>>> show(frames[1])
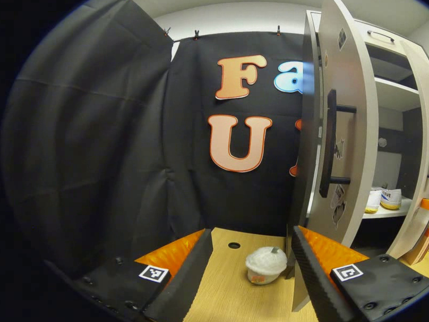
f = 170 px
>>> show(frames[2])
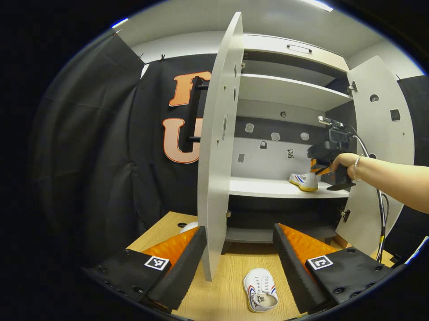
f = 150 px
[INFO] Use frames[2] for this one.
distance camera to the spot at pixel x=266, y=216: 21.5 inches
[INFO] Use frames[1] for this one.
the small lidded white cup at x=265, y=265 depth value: 15.2 inches
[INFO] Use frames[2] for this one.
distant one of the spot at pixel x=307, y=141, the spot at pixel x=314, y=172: the spot at pixel x=307, y=141
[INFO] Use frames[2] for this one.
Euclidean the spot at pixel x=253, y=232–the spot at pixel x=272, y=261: 6.2 inches
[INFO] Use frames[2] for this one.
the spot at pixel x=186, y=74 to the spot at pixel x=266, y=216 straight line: 44.4 inches
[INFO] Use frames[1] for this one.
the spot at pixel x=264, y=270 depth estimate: 14.9 inches
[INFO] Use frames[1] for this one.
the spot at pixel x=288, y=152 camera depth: 30.1 inches
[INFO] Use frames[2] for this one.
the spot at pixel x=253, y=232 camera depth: 17.0 inches
